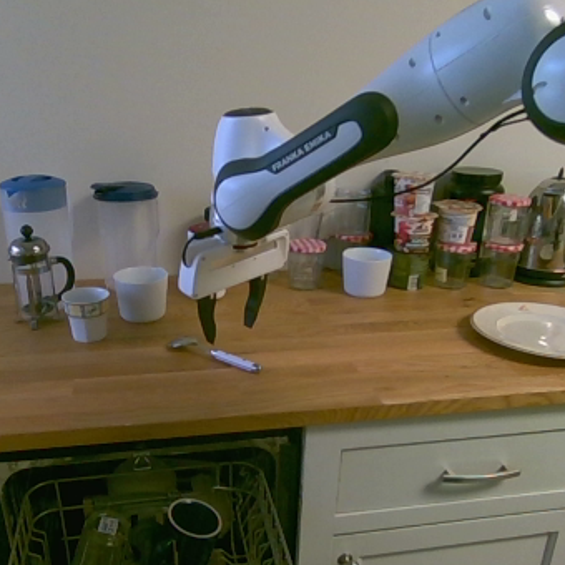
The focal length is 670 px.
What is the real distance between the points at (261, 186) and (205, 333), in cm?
32.6
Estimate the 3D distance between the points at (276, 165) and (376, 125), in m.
0.123
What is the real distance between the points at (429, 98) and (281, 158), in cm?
16.7
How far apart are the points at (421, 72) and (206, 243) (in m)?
0.379
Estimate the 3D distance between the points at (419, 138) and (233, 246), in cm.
33.8
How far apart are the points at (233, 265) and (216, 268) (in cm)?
3.2
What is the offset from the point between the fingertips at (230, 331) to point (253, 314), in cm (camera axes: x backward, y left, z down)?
-0.5, -3.8, -2.7
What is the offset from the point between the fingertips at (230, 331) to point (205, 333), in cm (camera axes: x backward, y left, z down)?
3.2, 3.9, 0.4
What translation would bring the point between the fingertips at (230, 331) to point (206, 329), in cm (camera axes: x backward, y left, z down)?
4.1, 3.7, -0.1
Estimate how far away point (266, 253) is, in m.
1.023
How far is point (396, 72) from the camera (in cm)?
68.0
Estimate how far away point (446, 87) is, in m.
0.661
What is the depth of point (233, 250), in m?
0.966
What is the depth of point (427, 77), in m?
0.659
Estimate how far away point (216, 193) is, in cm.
81.1
